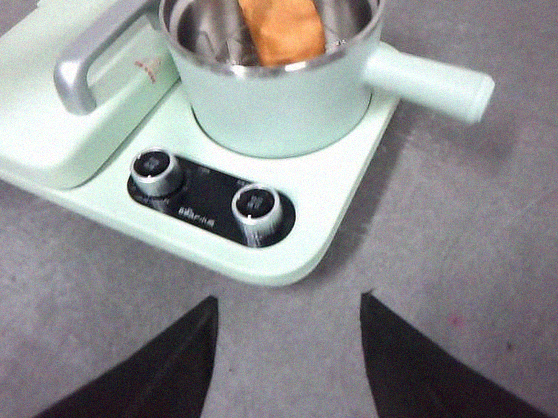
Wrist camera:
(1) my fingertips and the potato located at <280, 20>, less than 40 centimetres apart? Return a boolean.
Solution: True
